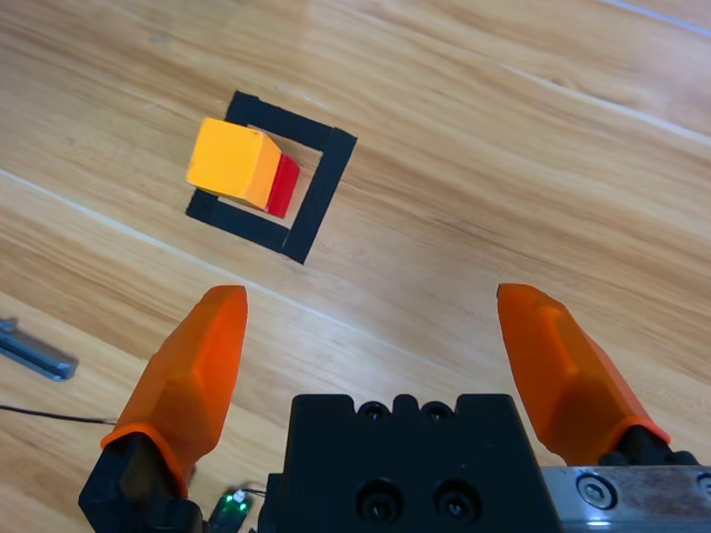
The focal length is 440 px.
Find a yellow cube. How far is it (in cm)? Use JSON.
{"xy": [236, 158], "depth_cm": 24.9}
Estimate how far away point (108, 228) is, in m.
0.343
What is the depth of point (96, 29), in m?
0.345
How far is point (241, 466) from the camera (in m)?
0.331
